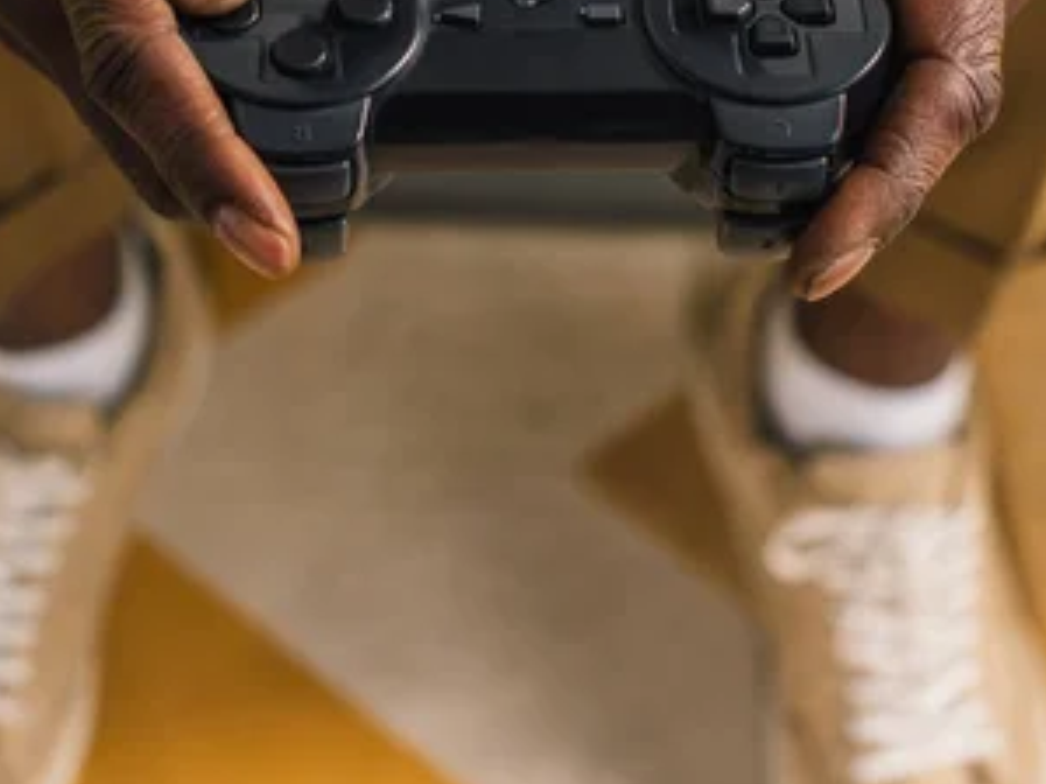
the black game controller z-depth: 64 cm
